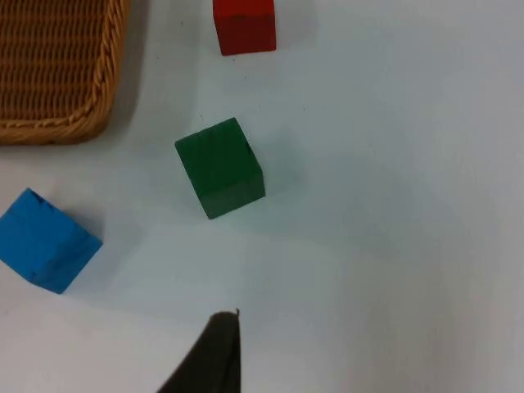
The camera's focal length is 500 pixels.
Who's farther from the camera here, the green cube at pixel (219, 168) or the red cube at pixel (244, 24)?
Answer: the red cube
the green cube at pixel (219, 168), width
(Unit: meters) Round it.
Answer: 0.05 metres
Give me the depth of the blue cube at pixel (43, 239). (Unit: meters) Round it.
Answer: 0.34 metres
